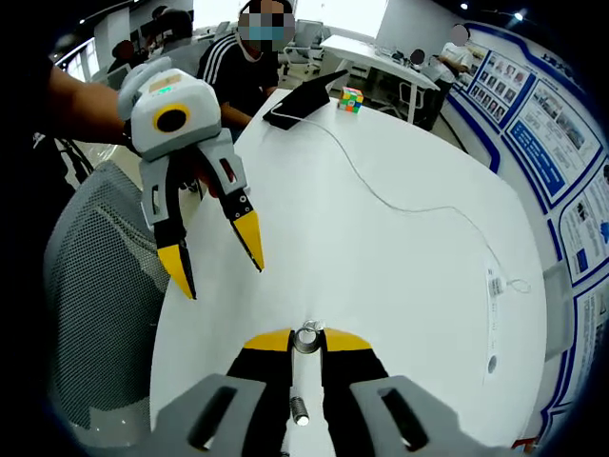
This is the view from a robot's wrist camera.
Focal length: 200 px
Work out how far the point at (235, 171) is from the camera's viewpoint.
approx. 15.4 cm
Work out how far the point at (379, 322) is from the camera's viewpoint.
approx. 23.7 cm
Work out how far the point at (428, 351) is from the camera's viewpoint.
approx. 22.2 cm
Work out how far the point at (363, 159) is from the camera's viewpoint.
approx. 37.8 cm
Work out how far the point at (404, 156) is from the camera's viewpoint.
approx. 41.5 cm
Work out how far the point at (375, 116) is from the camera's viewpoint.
approx. 49.0 cm
